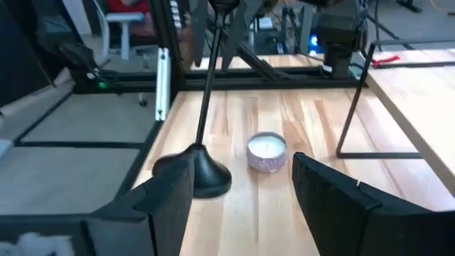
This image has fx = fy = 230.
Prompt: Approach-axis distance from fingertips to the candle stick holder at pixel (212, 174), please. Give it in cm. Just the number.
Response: 6.0

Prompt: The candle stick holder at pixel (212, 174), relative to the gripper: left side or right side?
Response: left

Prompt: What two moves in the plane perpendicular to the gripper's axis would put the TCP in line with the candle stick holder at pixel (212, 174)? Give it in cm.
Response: left: 2.2 / down: 4.3

